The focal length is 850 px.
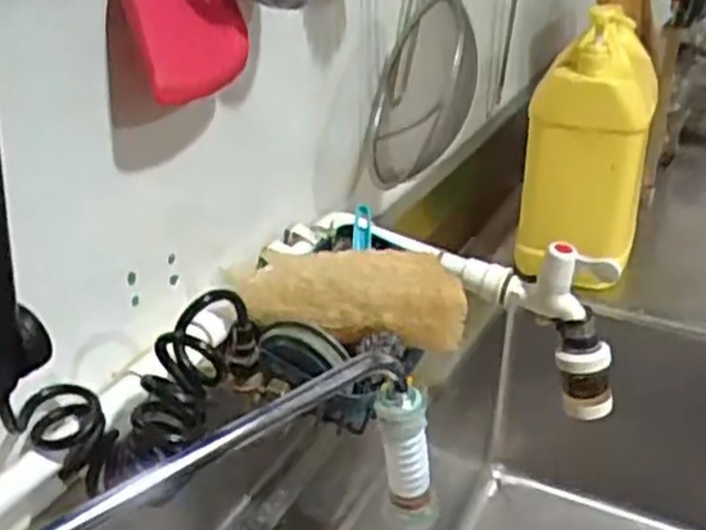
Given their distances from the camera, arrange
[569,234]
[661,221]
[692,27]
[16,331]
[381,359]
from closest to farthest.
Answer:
[16,331]
[381,359]
[569,234]
[692,27]
[661,221]

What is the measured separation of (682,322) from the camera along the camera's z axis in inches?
37.63

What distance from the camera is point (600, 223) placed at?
95.3 cm

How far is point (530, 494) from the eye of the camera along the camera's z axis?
3.464 ft

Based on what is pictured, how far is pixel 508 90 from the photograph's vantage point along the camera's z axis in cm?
114.3

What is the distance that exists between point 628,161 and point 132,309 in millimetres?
574

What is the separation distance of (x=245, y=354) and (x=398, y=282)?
0.131 m

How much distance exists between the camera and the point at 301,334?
0.594 meters

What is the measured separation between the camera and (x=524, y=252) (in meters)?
0.978

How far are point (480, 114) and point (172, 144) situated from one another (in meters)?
0.677

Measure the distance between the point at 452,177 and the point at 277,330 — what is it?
18.07 inches

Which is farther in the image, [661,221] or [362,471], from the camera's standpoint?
[661,221]

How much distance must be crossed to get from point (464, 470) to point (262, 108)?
60.3 centimetres

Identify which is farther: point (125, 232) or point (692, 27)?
point (692, 27)

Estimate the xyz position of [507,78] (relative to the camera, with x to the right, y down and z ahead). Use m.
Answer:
(0.205, -0.246, 1.130)

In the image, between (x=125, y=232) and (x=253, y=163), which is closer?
(x=125, y=232)

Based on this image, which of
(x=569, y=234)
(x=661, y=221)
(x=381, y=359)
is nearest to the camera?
(x=381, y=359)

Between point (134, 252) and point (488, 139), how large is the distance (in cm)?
57.5

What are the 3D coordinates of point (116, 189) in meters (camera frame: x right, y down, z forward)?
(-0.148, -0.047, 0.531)

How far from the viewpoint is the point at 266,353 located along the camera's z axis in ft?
2.000

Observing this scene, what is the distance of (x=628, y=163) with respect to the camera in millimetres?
912

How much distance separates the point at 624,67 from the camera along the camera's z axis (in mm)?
864

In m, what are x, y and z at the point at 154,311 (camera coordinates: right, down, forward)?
(-0.138, 0.032, 0.589)
